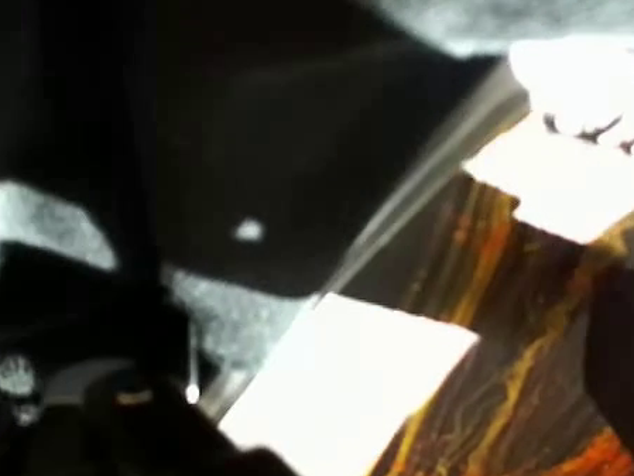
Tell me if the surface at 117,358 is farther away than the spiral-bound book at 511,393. no
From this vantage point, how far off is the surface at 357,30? about 10 centimetres
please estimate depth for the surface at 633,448 about 15 centimetres
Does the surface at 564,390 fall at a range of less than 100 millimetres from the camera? no
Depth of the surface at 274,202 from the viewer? about 12 centimetres
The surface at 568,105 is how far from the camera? about 14 centimetres
